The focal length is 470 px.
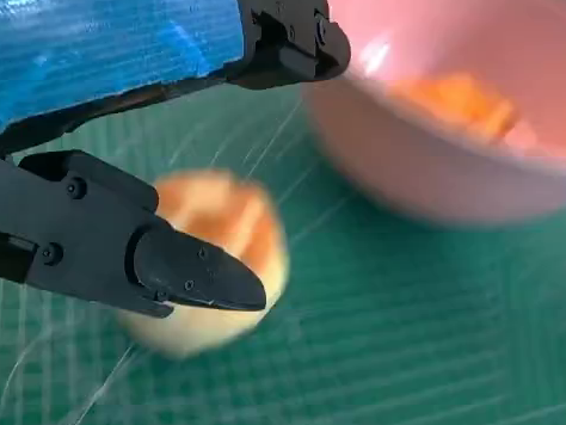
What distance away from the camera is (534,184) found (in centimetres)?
18.9

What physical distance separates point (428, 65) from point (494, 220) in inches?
6.06

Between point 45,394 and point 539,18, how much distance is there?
34.2 cm

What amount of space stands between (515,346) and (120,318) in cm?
19.1

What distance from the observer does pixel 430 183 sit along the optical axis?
206mm

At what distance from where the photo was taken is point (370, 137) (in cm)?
20.7

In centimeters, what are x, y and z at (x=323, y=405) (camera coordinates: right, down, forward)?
(1.7, 8.1, 19.9)

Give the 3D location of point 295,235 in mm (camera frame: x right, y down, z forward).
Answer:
(6, 12, 249)

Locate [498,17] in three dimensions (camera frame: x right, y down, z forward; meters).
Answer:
(0.142, -0.129, 0.311)

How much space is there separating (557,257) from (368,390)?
0.157m

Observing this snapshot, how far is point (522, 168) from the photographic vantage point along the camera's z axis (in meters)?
0.181

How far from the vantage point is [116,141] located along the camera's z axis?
0.258m

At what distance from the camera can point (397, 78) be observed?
1.087 feet

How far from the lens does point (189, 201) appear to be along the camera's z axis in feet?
0.599

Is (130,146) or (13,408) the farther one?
(130,146)

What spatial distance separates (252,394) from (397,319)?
0.267 ft

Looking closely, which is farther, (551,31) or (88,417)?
(551,31)

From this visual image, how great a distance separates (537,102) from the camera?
0.994 feet

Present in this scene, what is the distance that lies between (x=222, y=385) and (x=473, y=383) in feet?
0.384

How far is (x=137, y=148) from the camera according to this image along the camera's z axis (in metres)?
0.259
